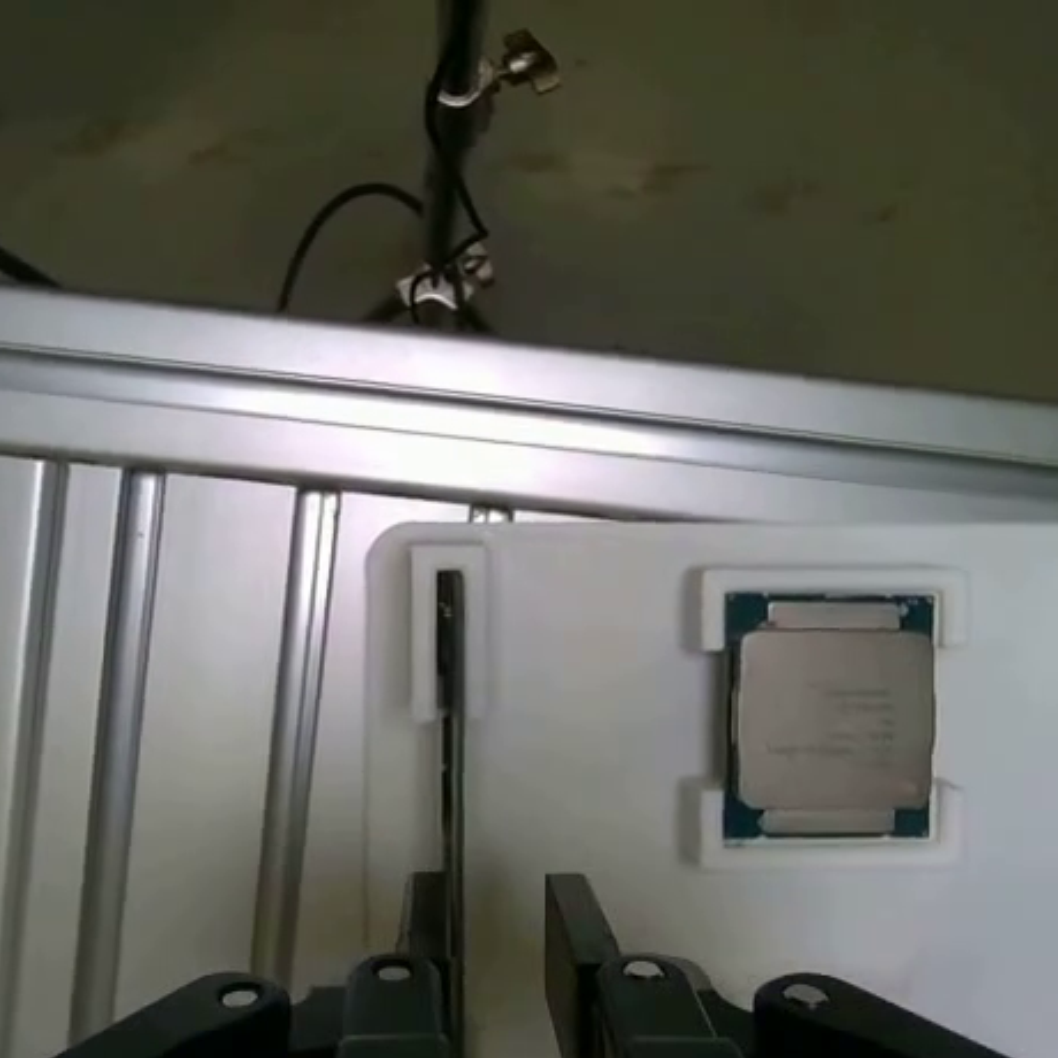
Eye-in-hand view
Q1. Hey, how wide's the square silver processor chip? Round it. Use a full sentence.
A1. Width-wise, the square silver processor chip comes in at 4 cm.

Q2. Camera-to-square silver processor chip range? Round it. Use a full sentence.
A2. The image puts the square silver processor chip at a depth of 19 cm.

